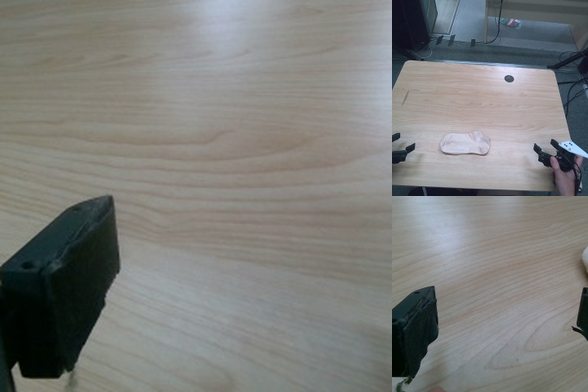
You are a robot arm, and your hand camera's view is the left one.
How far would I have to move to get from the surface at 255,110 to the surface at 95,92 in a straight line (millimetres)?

143 mm

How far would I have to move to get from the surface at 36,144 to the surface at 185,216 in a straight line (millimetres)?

146 mm

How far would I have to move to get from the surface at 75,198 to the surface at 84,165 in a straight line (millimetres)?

28 mm

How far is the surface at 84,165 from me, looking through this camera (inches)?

9.1 in

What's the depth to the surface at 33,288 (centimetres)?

6.6 cm

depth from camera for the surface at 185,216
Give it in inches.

7.1 in

